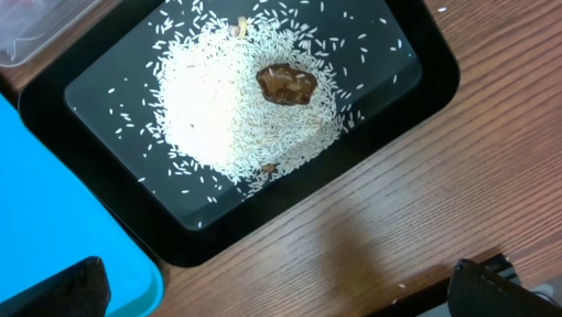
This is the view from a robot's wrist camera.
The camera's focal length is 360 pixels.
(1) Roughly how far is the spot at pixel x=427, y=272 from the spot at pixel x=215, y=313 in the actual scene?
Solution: about 22 cm
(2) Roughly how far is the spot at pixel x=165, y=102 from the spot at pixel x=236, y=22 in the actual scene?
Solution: about 8 cm
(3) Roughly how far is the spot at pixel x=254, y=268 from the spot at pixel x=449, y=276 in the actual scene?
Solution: about 20 cm
